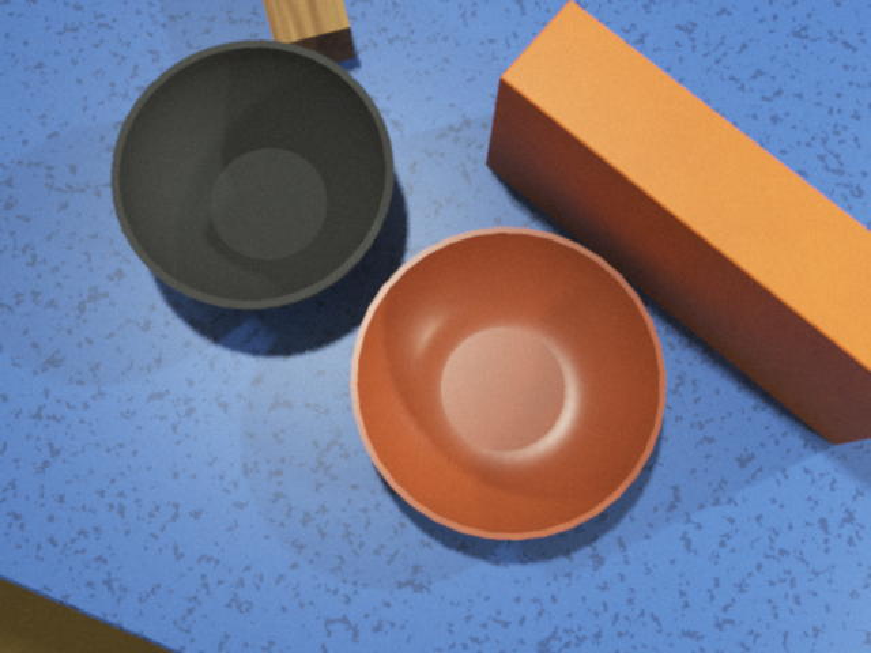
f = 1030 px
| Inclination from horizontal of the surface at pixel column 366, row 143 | 62° |
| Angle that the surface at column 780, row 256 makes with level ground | 0° |
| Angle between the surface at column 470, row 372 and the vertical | 90° |
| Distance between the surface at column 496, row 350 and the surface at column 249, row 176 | 16.2 centimetres |
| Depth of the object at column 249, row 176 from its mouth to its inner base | 5.2 centimetres |
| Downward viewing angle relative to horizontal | 79° |
